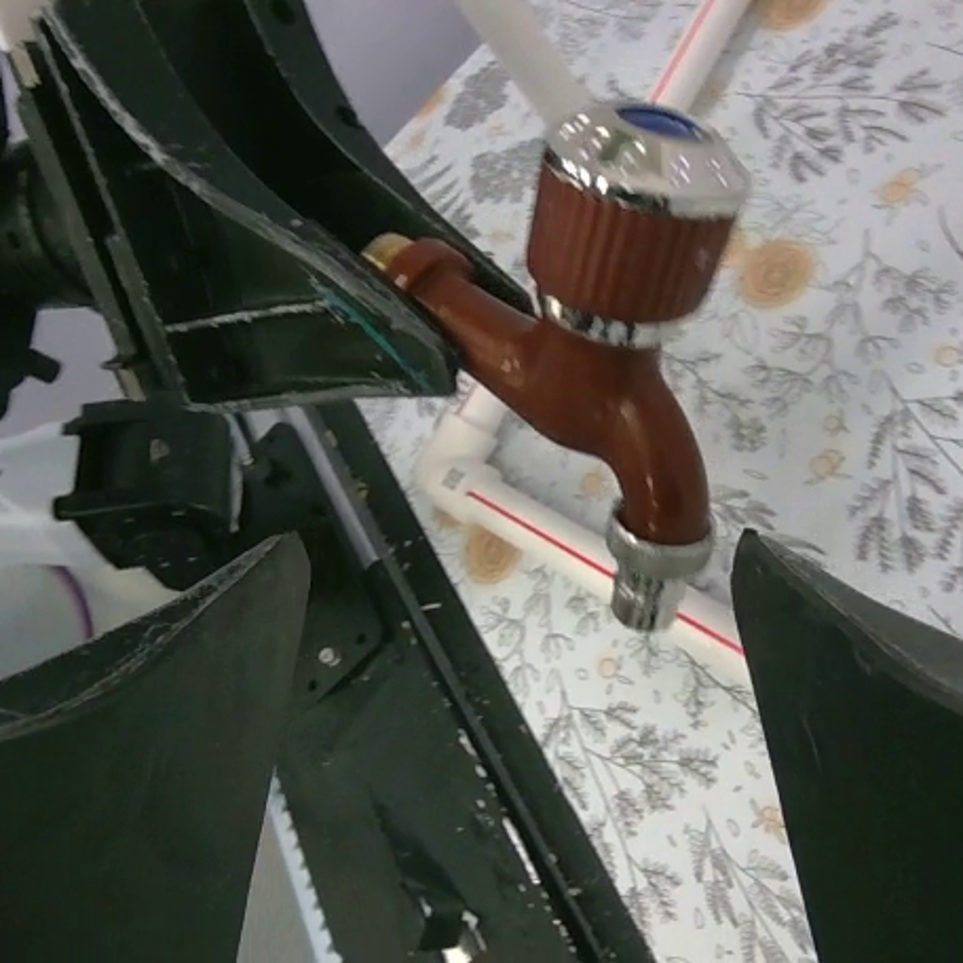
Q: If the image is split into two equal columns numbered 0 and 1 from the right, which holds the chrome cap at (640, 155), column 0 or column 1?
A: column 0
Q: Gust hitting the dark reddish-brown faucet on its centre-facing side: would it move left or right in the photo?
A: right
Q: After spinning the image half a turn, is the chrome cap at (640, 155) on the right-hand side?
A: no
